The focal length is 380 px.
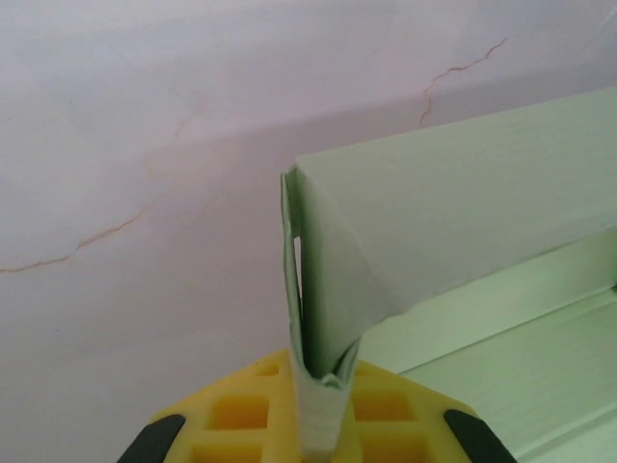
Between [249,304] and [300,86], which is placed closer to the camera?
[249,304]

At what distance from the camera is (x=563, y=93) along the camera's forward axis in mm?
214

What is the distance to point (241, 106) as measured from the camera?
0.638 ft

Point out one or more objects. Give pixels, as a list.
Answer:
- box (434, 212)

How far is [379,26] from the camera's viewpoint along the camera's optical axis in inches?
8.86

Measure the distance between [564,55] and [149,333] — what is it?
272mm

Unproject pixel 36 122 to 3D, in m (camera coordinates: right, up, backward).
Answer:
(-0.133, 0.053, -0.183)

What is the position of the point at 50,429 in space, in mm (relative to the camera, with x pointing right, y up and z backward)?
(-91, -70, -133)

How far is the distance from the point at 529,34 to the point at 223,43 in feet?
0.611

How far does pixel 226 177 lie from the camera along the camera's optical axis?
0.582ft

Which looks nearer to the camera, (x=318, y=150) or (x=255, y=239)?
(x=255, y=239)

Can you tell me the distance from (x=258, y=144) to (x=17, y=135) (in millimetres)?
115

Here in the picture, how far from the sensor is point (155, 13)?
0.712 ft

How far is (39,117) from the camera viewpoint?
0.605 feet

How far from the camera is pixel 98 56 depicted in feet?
0.663

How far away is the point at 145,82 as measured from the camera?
197 millimetres

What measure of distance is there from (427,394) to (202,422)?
0.130 ft
